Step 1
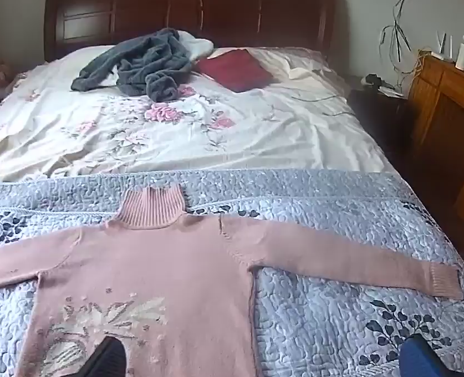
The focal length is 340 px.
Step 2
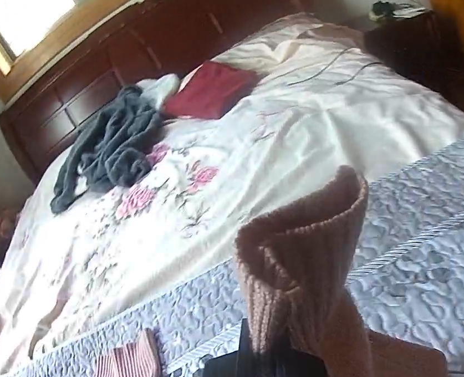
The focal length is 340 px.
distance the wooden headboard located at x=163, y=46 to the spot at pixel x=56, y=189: 0.833 meters
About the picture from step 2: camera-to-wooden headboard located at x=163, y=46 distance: 1.553 meters
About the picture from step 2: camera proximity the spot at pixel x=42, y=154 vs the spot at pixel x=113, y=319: the spot at pixel x=113, y=319
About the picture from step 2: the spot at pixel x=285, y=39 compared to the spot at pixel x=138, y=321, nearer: the spot at pixel x=138, y=321
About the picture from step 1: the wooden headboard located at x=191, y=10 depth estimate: 1.842 meters
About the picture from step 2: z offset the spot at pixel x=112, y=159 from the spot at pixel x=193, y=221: 0.365 meters
